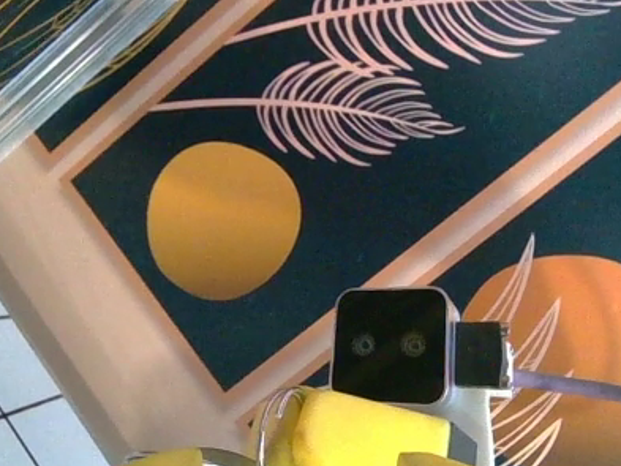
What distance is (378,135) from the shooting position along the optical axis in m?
0.68

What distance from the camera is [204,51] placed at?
71.2 centimetres

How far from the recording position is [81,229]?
725mm

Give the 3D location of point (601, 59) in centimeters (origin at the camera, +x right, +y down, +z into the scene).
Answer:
(29.3, -17.5, 64.1)

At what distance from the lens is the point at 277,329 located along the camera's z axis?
68.2 cm

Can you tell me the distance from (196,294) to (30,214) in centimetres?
22.9

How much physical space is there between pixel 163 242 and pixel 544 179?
16.36 inches

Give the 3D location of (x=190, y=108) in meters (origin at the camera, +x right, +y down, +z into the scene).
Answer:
(-0.137, -0.141, 0.711)

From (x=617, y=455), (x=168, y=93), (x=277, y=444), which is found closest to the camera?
(x=277, y=444)

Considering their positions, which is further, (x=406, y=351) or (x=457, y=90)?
(x=457, y=90)

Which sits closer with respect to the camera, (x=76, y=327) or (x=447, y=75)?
(x=447, y=75)

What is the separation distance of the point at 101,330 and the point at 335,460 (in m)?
0.64

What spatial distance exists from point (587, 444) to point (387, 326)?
505 millimetres

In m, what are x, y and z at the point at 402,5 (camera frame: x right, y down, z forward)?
(0.098, -0.243, 0.678)

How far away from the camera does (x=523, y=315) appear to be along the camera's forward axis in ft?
2.10

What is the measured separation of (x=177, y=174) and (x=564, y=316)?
0.44 metres

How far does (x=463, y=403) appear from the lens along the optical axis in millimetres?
215

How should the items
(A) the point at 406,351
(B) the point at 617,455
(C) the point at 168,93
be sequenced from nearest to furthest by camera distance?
(A) the point at 406,351 < (B) the point at 617,455 < (C) the point at 168,93

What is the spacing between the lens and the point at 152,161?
71.5cm

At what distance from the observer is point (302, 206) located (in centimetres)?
68.4

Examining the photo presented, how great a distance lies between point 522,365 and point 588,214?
6.57 inches

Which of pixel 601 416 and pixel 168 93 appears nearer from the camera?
pixel 601 416

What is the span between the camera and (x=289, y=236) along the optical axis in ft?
2.25
